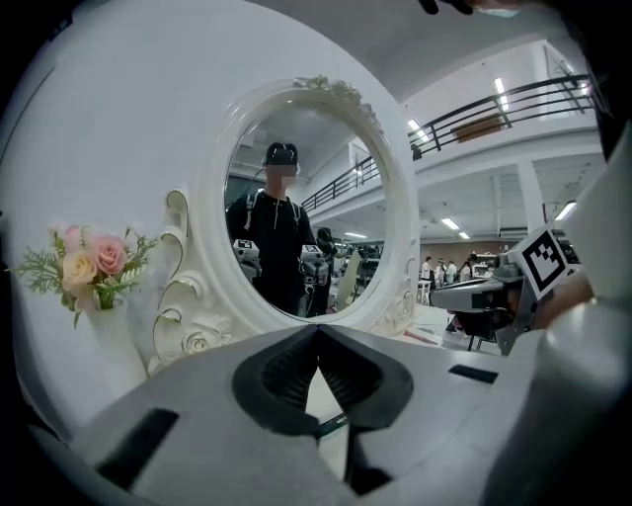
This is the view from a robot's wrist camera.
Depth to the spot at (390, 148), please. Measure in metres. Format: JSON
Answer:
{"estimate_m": 0.398}
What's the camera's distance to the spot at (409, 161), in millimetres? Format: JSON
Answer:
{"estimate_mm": 538}
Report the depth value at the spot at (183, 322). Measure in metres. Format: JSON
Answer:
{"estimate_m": 0.172}
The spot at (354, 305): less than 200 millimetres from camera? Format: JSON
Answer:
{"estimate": false}
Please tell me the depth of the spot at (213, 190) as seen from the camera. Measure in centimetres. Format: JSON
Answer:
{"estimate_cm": 19.3}
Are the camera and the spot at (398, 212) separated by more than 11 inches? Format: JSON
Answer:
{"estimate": true}
